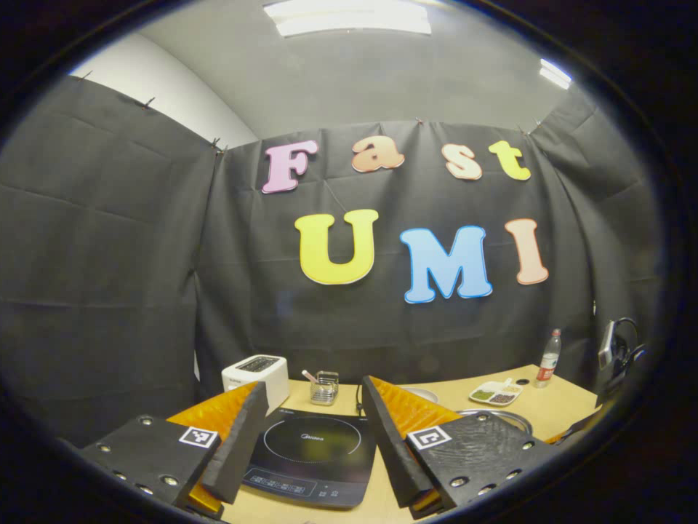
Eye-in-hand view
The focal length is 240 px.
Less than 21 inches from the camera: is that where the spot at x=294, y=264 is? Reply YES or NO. NO
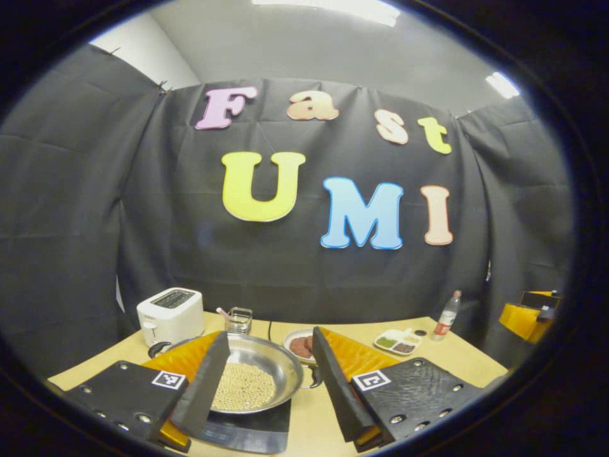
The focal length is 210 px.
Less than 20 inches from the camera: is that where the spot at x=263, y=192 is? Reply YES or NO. NO
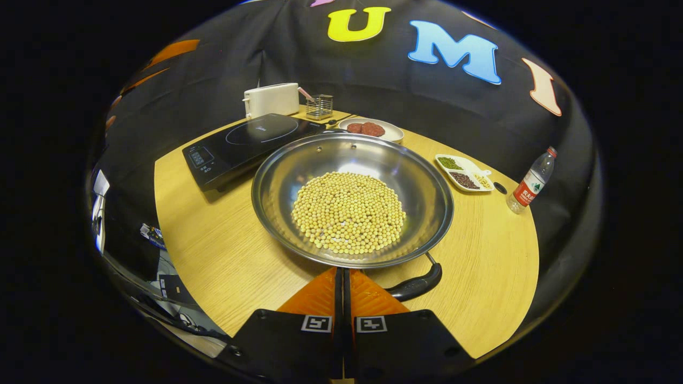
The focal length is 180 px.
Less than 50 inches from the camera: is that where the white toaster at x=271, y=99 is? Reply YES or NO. YES
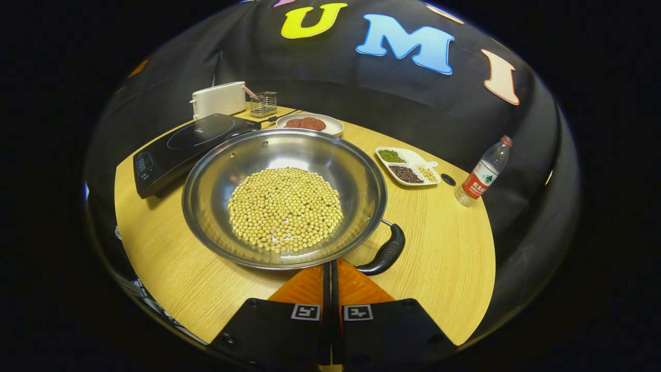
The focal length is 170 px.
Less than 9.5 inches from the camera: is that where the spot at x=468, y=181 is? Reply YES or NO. NO
